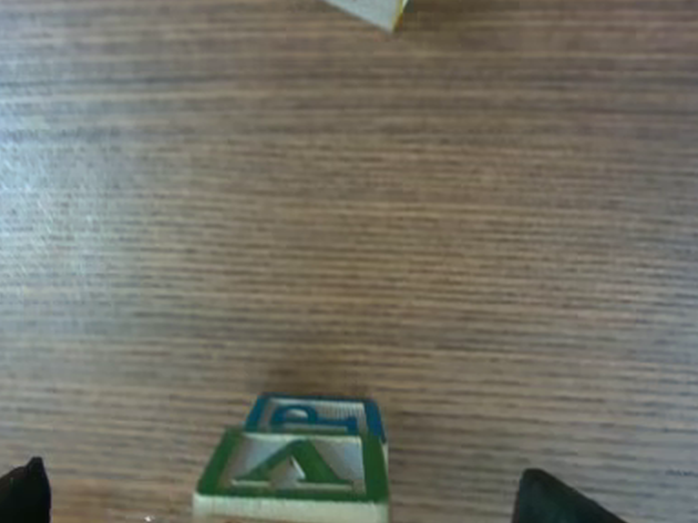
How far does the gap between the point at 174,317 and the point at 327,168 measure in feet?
0.17

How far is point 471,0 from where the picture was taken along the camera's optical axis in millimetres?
139

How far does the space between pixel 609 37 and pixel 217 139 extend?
9.1 cm

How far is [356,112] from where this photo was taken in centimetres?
14.0

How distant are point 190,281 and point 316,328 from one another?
0.108 ft

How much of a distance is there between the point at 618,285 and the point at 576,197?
0.02 meters

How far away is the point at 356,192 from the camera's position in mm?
141

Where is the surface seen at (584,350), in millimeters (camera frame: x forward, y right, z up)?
(144, 54, -21)

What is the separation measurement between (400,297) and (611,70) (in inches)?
2.72

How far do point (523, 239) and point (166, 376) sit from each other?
3.62 inches

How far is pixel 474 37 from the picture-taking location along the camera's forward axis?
5.49 inches

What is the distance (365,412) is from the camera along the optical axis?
0.14 m

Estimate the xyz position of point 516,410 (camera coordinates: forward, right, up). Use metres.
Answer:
(0.145, 0.039, -0.036)

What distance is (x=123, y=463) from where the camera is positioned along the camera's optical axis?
0.14 meters

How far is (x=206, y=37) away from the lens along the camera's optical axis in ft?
0.46

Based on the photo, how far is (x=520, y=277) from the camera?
5.63 inches

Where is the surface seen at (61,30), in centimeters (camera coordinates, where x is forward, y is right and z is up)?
(13.8, -7.0, 5.6)

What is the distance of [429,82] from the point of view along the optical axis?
14.0 centimetres
